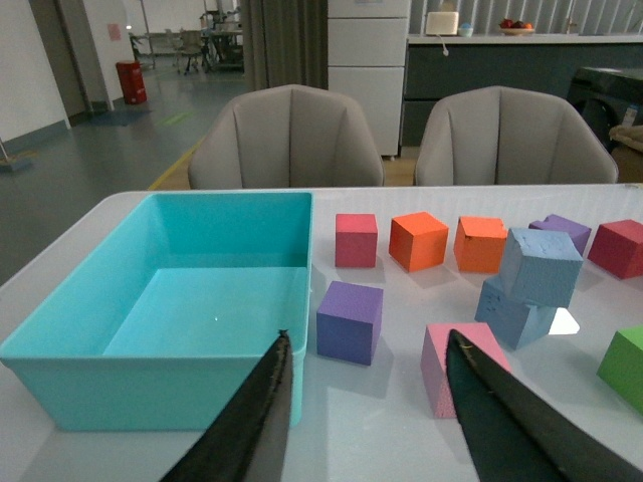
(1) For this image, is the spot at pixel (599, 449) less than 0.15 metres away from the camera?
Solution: Yes
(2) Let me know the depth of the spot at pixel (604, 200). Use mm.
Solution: 801 millimetres
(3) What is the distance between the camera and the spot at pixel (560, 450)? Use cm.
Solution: 6.2 centimetres
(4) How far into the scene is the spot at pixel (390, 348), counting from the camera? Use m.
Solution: 0.446 metres
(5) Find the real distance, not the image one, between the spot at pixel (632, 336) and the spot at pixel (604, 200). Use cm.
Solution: 54.8 centimetres
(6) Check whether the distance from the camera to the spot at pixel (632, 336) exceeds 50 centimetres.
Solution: No
